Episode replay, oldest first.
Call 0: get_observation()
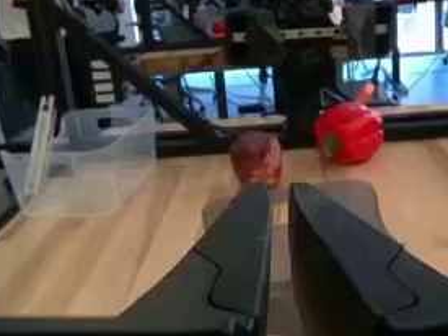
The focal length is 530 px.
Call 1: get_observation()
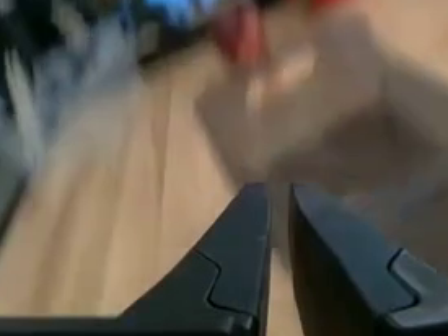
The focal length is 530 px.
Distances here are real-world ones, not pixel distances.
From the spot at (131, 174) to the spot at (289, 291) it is 196 millimeters.
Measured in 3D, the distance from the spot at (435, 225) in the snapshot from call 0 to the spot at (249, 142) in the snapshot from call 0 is 243 millimeters.
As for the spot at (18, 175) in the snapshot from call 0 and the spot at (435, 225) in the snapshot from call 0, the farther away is the spot at (18, 175) in the snapshot from call 0.
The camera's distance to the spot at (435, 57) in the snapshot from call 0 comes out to 4063 millimeters.
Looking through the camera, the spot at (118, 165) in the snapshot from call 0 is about 628 millimeters away.
